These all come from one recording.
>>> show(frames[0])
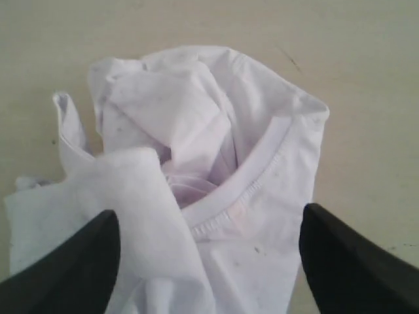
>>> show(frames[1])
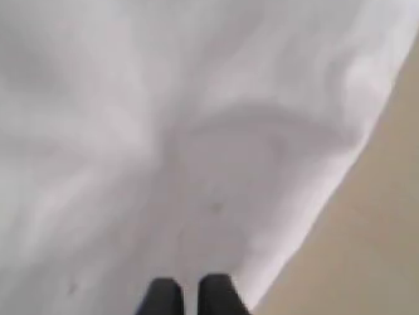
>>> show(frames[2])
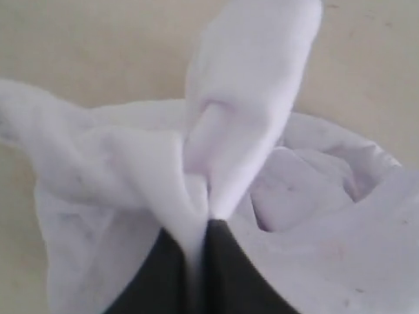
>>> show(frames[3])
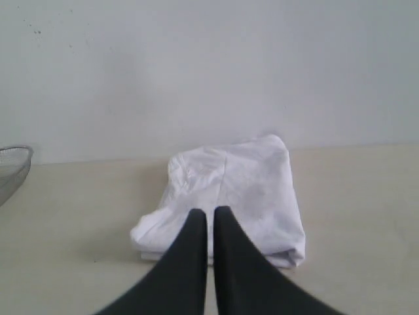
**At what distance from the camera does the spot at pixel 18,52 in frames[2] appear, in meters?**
0.356

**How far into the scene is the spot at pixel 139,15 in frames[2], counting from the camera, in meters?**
0.369

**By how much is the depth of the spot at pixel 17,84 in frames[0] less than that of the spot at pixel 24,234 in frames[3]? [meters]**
0.188

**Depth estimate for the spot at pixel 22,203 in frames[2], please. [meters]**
0.330

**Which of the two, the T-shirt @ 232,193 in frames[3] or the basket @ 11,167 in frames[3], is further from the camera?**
basket

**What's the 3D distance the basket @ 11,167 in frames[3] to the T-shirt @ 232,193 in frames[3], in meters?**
0.592

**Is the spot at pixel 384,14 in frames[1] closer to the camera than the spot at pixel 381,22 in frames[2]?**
Yes

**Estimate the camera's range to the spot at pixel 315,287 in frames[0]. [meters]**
0.106

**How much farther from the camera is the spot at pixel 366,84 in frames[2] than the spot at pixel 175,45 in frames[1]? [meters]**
0.195

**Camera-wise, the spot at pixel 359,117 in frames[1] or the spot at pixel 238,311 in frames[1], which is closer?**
spot at pixel 238,311 in frames[1]

